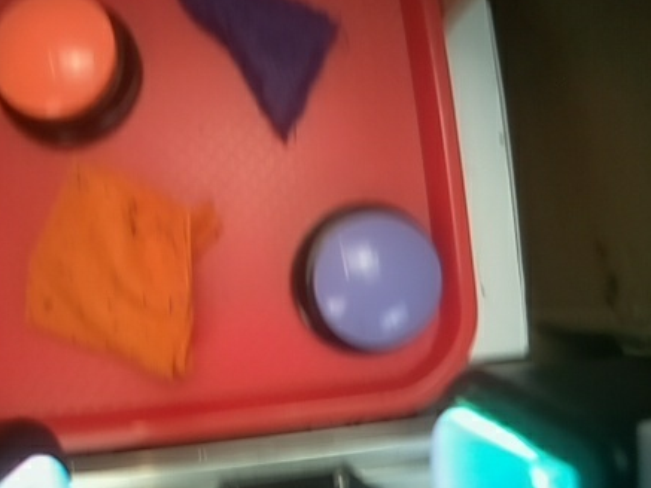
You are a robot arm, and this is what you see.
**Question:** Depth reading at the red tray at column 251, row 400, in mm?
**Answer:** Approximately 276 millimeters

**Question:** Let me know the depth of the purple button at column 371, row 278. I need it in mm.
**Answer:** Approximately 268 millimeters

**Question:** Estimate the distance between the camera and the orange button at column 52, row 52. I need it in mm.
**Answer:** Approximately 239 millimeters

